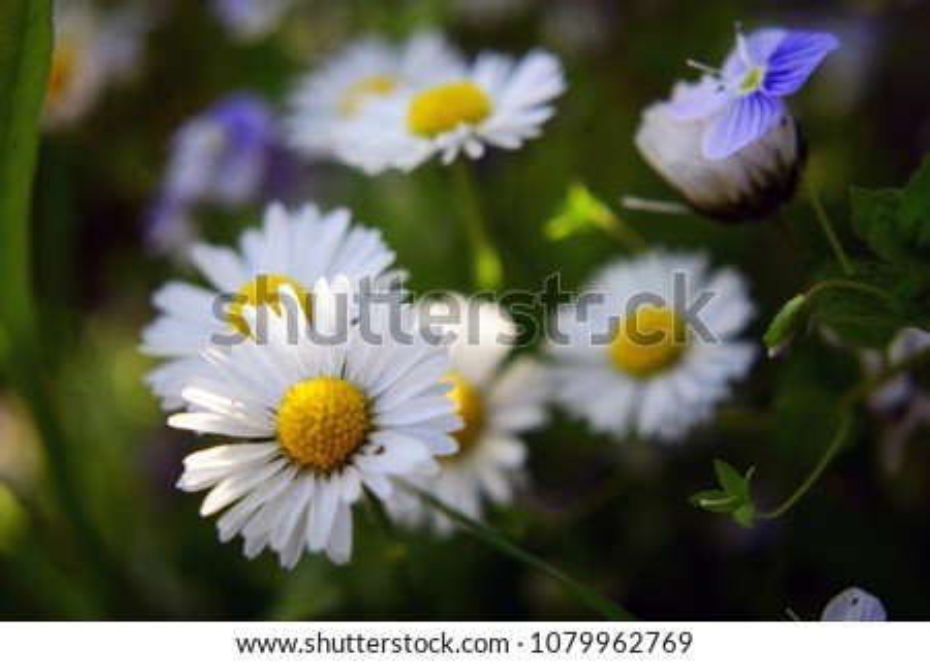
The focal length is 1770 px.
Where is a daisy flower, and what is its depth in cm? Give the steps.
Position in the image: (315, 424)
Edges: (203, 515), (422, 335)
Size in pixels = √((422 − 203)² + (515 − 335)²) = 283 px
Physical size ≈ 2.2 cm
Depth = focal length × physical size / size in pixels = 1770 × 2.2 / 283 = 13.8 cm
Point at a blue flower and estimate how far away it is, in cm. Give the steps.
Position in the image: (753, 87)
Edges: (701, 143), (829, 34)
Size in pixels = √((829 − 701)² + (143 − 34)²) = 168 px
Physical size ≈ 1.4 cm
Depth = focal length × physical size / size in pixels = 1770 × 1.4 / 168 = 14.8 cm
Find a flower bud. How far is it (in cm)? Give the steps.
Position in the image: (728, 174)
Edges: (637, 131), (794, 191)
Size in pixels = √((794 − 637)² + (191 − 131)²) = 168 px
Physical size ≈ 1.4 cm
Depth = focal length × physical size / size in pixels = 1770 × 1.4 / 168 = 14.8 cm
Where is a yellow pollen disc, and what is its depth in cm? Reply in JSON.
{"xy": [323, 422], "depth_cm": 13.4}
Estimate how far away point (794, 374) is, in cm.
15.8
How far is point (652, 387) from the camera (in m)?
0.168
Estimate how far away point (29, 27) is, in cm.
15.1
